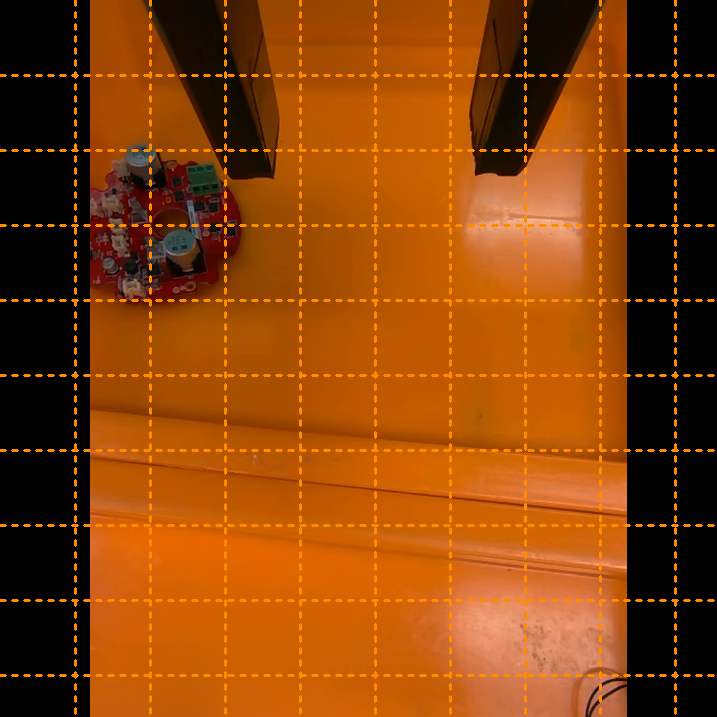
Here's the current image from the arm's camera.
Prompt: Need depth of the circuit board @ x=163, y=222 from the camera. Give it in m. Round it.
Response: 0.24 metres

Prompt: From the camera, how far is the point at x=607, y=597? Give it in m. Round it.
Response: 0.17 metres

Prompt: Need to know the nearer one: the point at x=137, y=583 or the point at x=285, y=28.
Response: the point at x=137, y=583

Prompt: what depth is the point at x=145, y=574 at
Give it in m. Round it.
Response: 0.19 metres

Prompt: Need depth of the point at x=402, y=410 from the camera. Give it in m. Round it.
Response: 0.20 metres

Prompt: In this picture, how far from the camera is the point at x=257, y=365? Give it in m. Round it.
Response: 0.22 metres

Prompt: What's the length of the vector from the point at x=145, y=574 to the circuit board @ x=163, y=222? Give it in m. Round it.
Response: 0.18 metres

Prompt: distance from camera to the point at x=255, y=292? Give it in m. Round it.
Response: 0.23 metres

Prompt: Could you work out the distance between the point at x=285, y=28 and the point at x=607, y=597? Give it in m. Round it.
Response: 0.37 metres

